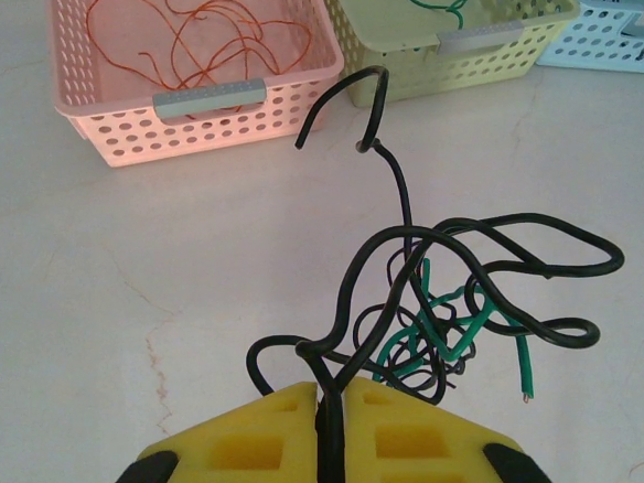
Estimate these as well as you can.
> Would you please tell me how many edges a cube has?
Twelve edges
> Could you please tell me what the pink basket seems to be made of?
The pink basket seems to be made of plastic.
> At what distance from the camera does the table near <103, 286> appear (inches)?
13.0
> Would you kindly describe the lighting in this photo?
Soft and fairly even
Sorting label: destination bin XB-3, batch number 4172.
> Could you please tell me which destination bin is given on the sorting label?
The destination bin given on the label is XB-3.
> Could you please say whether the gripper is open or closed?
Closed, on a black wire
